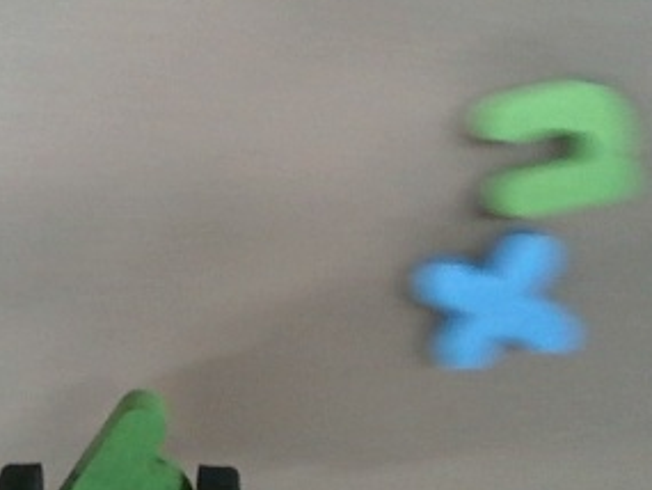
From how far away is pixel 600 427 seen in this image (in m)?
0.193

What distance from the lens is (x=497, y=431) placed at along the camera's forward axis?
0.193 metres

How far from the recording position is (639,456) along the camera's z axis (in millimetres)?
195

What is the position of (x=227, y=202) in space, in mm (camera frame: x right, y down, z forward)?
(-20, -9, 179)

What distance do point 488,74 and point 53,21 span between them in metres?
0.085

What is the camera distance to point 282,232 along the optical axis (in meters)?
0.181

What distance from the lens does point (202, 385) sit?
188 millimetres

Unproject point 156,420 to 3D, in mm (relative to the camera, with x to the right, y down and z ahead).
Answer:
(-29, 30, 151)

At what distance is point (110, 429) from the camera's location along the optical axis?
15.0 cm

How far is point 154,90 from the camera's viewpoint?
0.566 feet

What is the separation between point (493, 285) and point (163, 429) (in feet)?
0.228

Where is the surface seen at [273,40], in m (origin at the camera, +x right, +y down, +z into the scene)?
(-0.010, -0.040, 0.171)

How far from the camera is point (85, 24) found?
0.169 metres

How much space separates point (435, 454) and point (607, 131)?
0.074 meters

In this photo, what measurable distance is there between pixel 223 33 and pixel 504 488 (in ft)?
0.364

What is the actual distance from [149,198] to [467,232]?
6.4cm

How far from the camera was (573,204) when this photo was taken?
0.176 m

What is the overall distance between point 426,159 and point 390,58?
0.069 feet
